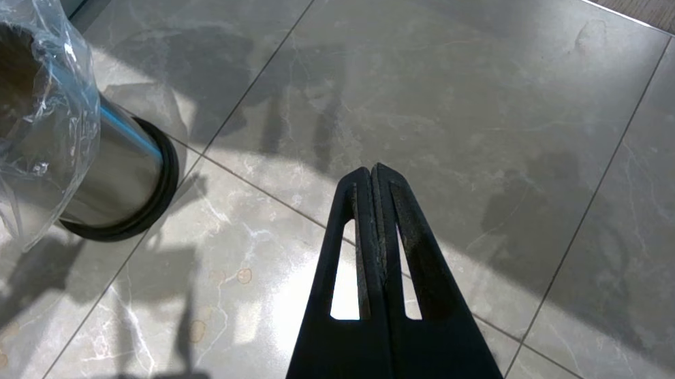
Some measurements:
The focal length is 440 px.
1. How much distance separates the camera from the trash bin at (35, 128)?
0.468 meters
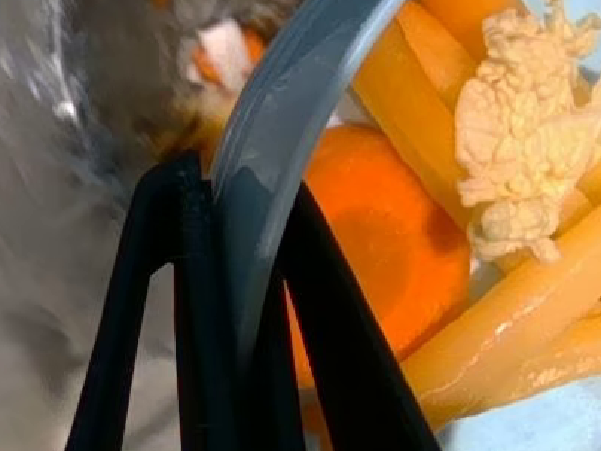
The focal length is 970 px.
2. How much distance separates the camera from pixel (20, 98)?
0.313 meters
